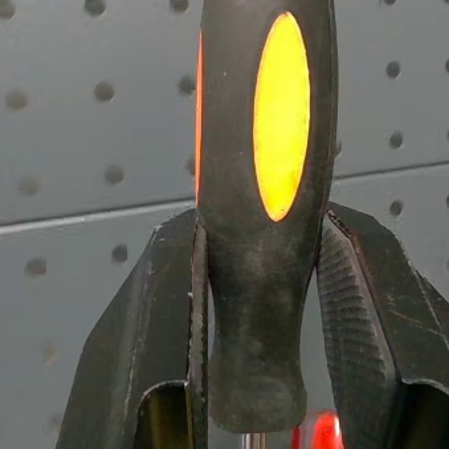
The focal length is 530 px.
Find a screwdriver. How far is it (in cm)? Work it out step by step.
Position in the image: (265, 188)
Edge pixels: (197, 209), (325, 211)
Size in pixels = sqrt((325 - 197)**2 + (211 - 209)**2) = 128 px
Physical size ~ 2.1 cm
Depth = focal length * physical size / size in pixels = 530 * 2.1 / 128 = 8.7 cm
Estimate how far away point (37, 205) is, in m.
0.157
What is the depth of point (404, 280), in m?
0.072
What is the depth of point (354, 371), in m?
0.070
